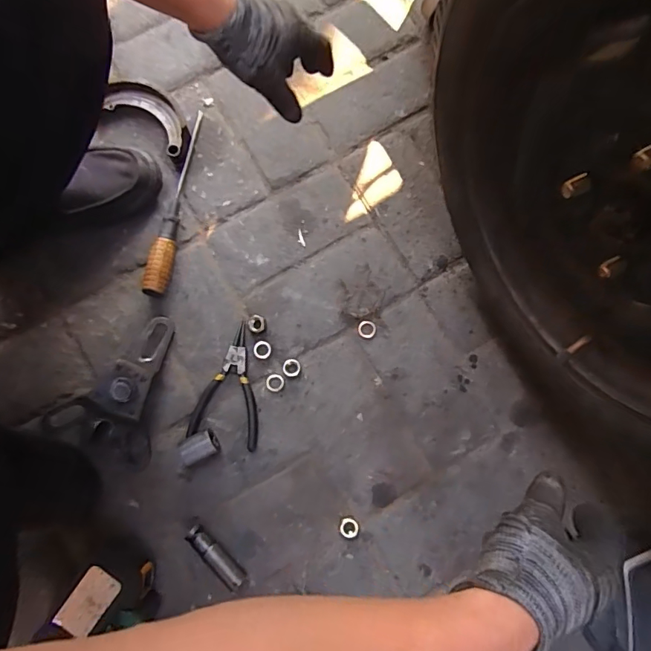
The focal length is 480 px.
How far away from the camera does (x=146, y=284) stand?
0.57 m

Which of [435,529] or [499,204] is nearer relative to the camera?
[499,204]

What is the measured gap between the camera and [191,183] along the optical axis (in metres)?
0.61

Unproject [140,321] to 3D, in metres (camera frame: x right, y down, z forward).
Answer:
(-0.225, -0.005, 0.586)

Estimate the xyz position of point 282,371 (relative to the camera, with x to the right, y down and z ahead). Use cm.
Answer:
(-5.1, 5.6, 57.5)

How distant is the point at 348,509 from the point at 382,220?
352 millimetres

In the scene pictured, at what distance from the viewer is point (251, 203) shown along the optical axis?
614 millimetres

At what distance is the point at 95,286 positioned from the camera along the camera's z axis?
59.4 cm

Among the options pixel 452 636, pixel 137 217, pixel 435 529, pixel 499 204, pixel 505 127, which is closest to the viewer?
pixel 452 636

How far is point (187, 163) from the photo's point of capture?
62.0 centimetres

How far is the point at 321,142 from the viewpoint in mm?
632

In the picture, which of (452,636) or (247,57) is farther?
(247,57)

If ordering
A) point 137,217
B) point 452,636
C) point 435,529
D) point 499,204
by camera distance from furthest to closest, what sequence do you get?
point 137,217
point 435,529
point 499,204
point 452,636

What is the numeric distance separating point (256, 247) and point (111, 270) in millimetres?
182

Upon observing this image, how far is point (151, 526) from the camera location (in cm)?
53.9

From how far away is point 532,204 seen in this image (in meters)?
0.43

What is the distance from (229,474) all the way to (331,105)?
0.49 metres

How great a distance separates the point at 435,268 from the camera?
1.971 ft

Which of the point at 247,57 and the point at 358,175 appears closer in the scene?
the point at 247,57

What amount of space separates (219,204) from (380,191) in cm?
20.7

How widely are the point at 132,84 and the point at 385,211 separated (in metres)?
0.35

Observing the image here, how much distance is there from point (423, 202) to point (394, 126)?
4.38 inches

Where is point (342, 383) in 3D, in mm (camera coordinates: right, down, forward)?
(21, 70, 575)
